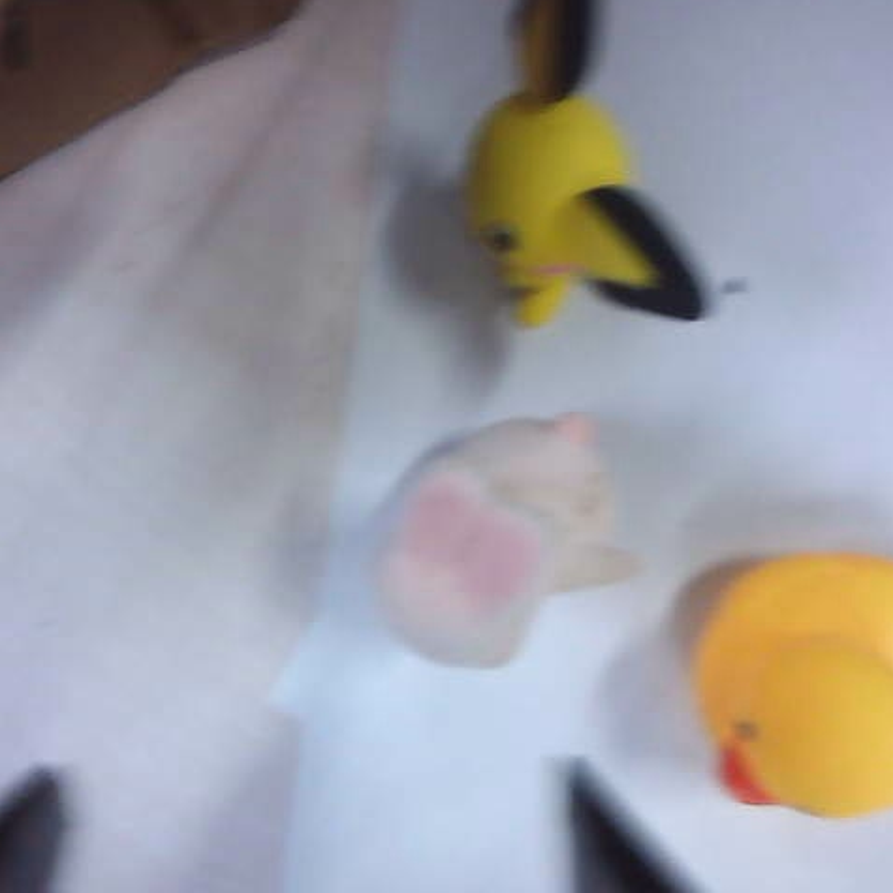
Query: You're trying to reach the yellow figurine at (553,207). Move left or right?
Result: Right
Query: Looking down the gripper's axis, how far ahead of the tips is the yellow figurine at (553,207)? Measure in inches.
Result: About 3.2 inches
